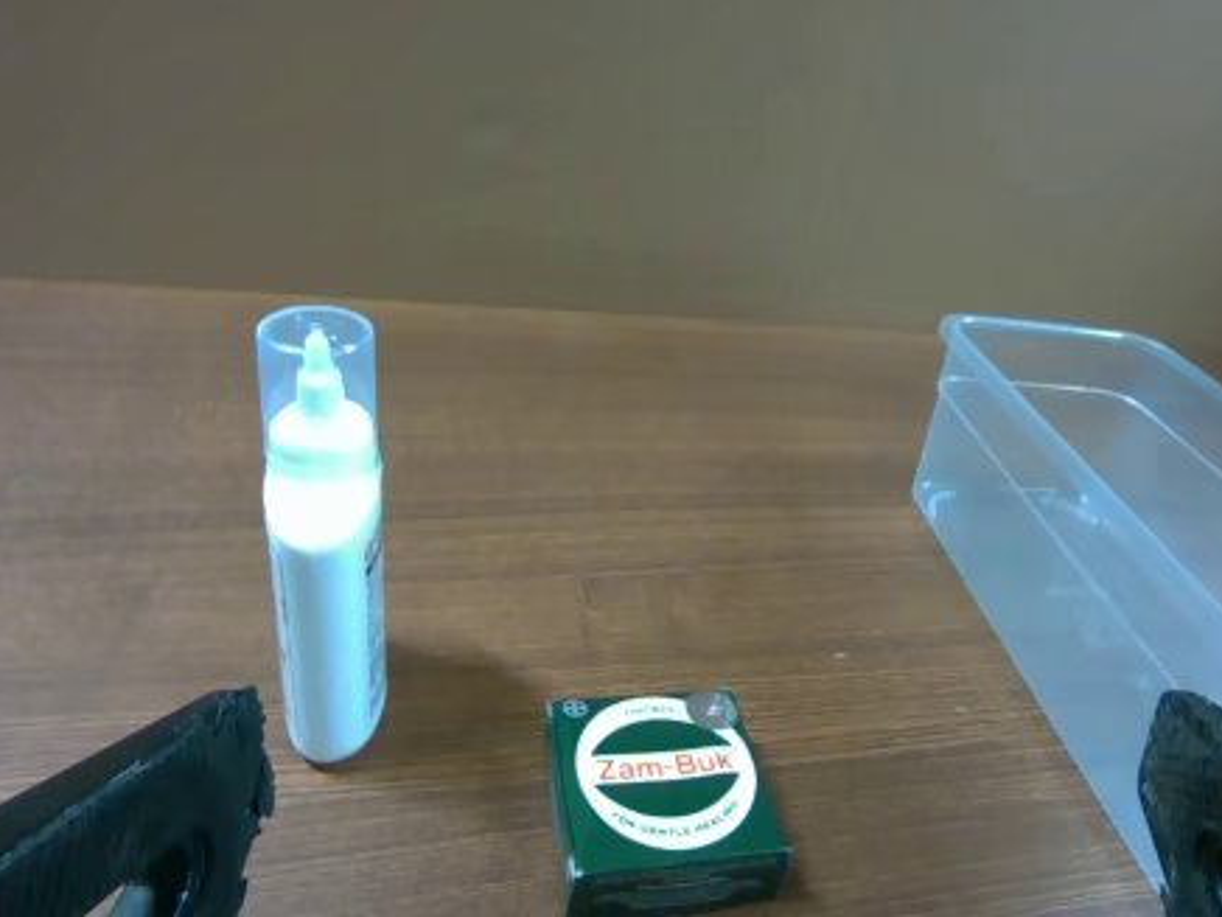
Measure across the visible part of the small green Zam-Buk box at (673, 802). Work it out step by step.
Real size ≈ 6.4 cm
Endpoints: (555, 810), (770, 797)
Size in the image = √((770 − 555)² + (810 − 797)²) = 215 px
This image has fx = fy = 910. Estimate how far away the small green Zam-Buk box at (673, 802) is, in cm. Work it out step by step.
Distance = focal length × real size / size in the image = 910 × 6.4 / 215 = 27.1 cm
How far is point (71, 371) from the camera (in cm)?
45.1
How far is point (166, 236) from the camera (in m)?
0.532
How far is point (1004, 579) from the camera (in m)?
0.397
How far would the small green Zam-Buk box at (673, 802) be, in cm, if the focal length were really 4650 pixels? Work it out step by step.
Distance = focal length × real size / size in the image = 4650 × 6.4 / 215 = 138.4 cm
